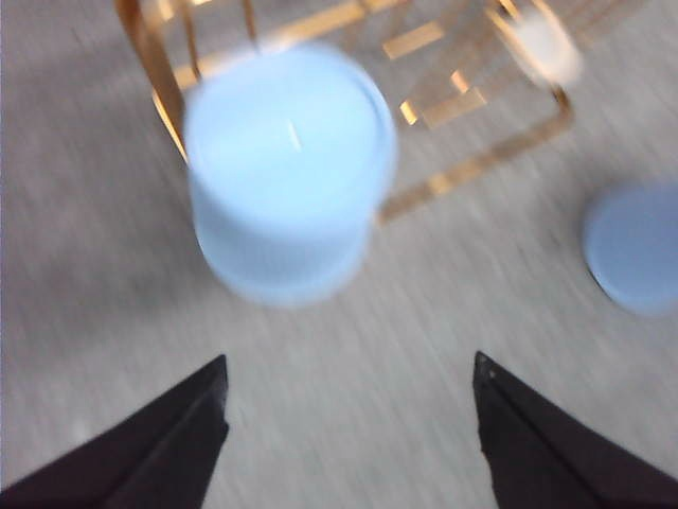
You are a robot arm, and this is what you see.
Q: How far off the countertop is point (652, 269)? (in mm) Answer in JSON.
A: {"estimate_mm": 19}
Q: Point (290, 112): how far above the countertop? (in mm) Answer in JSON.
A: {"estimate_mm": 150}
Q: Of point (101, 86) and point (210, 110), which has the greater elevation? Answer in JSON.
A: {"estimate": "point (210, 110)"}
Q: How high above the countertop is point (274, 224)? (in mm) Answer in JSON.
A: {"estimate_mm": 140}
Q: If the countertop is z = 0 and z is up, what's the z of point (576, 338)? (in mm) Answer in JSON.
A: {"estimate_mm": 0}
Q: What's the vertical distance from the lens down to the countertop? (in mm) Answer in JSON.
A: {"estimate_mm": 280}
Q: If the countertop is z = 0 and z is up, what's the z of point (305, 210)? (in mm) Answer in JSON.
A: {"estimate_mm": 144}
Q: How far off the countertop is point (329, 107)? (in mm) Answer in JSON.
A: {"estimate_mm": 150}
